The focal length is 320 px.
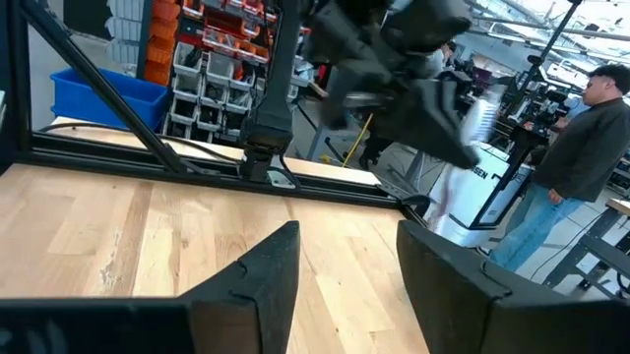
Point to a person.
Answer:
(577, 147)

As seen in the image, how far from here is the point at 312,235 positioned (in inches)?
22.12

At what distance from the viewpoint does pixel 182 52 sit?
2039 millimetres

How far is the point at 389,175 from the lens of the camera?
11.260ft

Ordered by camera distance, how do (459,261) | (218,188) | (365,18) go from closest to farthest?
1. (459,261)
2. (365,18)
3. (218,188)

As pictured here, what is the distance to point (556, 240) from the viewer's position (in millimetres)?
3135

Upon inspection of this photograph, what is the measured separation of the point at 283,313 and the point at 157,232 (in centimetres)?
42.1

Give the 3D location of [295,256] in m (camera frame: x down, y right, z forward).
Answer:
(0.022, -0.006, 0.091)

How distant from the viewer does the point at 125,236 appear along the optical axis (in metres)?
0.413

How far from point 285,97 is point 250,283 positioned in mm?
523

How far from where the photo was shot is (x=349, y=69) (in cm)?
21.7

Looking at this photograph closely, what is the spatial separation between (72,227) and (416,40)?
448 mm

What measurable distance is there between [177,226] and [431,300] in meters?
0.448

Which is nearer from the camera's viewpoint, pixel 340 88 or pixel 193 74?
pixel 340 88

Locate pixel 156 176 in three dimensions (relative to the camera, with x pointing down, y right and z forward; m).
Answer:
(-0.003, -0.273, 0.538)

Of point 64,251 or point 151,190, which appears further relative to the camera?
point 151,190

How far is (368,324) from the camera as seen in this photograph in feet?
1.403

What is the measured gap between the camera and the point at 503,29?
4309 mm
